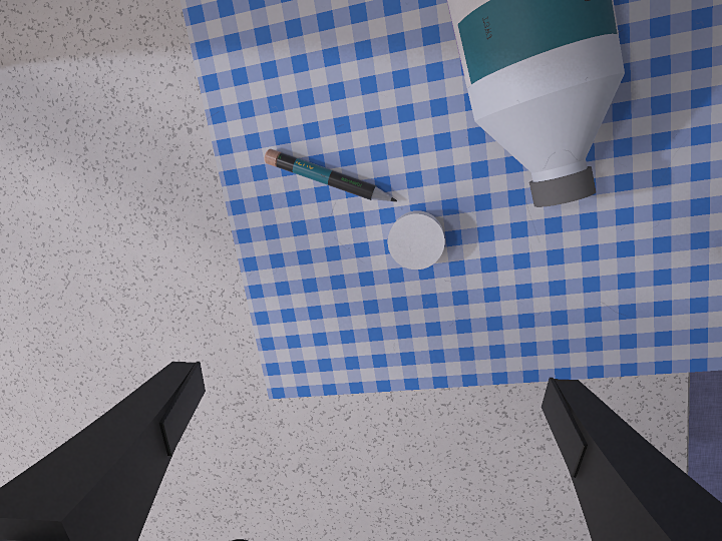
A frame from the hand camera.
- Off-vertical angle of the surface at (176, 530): 90°
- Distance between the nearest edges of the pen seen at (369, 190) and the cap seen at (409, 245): 0.01 m
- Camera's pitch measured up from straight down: 17°
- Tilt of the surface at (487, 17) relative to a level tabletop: 40°
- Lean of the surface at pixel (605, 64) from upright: 57°
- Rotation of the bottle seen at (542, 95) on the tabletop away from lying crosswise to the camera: 74°
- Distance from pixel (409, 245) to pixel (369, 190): 0.04 m
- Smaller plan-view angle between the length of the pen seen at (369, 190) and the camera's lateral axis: 18°
